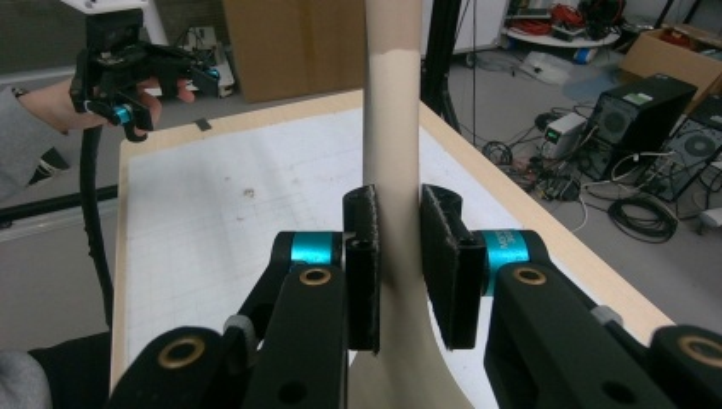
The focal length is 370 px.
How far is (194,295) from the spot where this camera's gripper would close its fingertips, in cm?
39.0

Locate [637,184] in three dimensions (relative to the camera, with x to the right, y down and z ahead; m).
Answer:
(1.187, -0.081, 1.577)

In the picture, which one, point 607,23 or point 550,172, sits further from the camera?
point 607,23

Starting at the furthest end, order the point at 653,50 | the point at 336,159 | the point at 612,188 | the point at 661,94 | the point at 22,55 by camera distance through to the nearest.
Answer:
1. the point at 22,55
2. the point at 653,50
3. the point at 612,188
4. the point at 661,94
5. the point at 336,159

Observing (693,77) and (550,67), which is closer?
(693,77)

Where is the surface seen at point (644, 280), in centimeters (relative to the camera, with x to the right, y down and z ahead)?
(98.3, 26.6, 127.4)

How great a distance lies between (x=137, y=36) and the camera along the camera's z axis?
0.40m

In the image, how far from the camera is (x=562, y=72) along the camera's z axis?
8.038ft

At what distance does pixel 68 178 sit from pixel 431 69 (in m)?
1.60

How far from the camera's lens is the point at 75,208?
144.9 centimetres

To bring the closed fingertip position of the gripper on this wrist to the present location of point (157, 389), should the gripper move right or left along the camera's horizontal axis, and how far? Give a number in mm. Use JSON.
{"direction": "left", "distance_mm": 34}

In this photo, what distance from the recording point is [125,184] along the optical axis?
58.2cm

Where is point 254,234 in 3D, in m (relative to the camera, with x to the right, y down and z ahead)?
(-0.144, 0.042, 0.502)

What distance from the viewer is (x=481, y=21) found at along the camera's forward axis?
8.058ft

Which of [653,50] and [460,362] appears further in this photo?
[653,50]

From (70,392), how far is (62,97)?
0.34m

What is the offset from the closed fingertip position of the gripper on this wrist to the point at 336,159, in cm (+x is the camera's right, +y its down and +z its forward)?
(-5.1, -8.2, 51.8)

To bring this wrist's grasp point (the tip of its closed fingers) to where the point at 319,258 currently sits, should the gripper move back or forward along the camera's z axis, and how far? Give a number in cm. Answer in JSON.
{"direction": "back", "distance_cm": 3.3}

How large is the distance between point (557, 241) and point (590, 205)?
4.095 ft

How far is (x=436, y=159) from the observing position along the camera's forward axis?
636 mm

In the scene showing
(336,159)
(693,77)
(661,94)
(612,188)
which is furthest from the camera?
(693,77)

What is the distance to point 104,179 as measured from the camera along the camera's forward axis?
1607 millimetres

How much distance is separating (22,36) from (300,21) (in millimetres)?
1755

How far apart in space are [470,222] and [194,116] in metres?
1.85

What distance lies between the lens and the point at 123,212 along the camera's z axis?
535 mm

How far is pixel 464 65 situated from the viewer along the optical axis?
2.58 meters

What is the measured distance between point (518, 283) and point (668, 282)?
1612 millimetres
